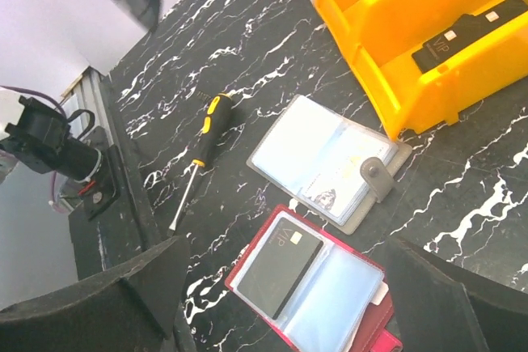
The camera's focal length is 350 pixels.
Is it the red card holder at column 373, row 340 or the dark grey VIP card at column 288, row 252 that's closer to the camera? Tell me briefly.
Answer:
The red card holder is closer.
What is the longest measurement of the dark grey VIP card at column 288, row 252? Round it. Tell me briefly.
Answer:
Maybe 0.08 m.
